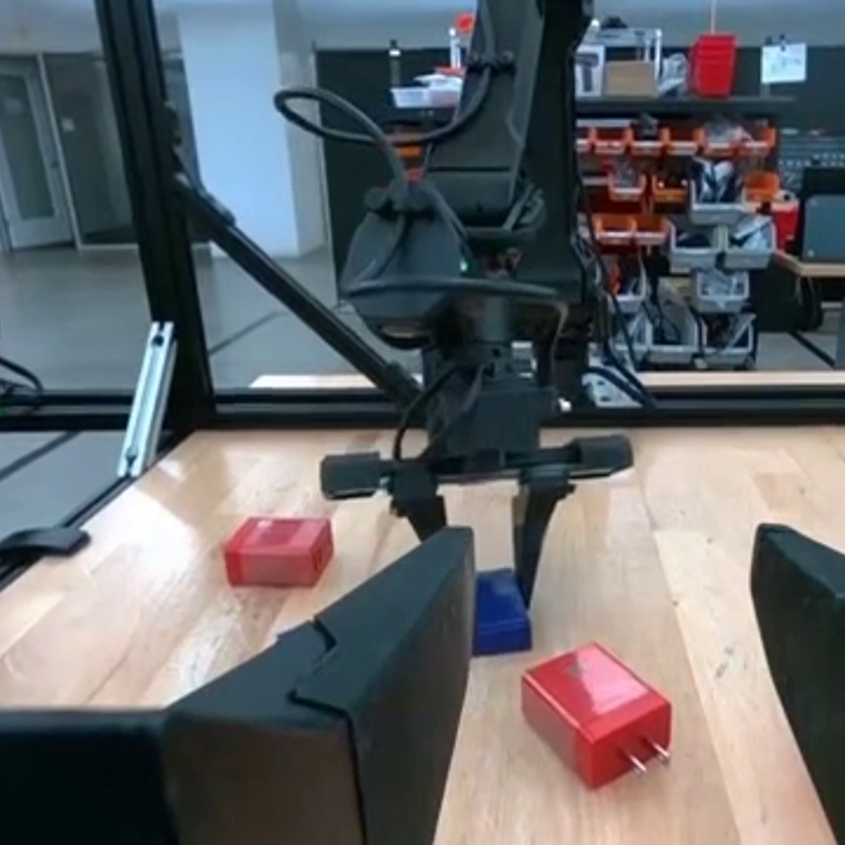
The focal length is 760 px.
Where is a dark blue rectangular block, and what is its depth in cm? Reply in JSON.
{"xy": [501, 630], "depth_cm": 41.9}
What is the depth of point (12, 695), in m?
0.387
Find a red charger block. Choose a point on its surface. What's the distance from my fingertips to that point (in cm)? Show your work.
Where the fingertips would meet: at (612, 554), depth: about 10.9 cm
Red charger block: at (595, 712), depth: about 33.3 cm
Ahead = object depth - fingertip depth = 33.3 - 10.9 = 22.4 cm
Right of the fingertips: about 1.4 cm
Down from the fingertips: about 10.8 cm
Straight-line distance = sqrt(ahead^2 + right^2 + down^2) = sqrt(22.4^2 + 1.4^2 + 10.8^2) = 24.9 cm
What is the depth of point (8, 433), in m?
0.749
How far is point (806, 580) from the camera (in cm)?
8.8
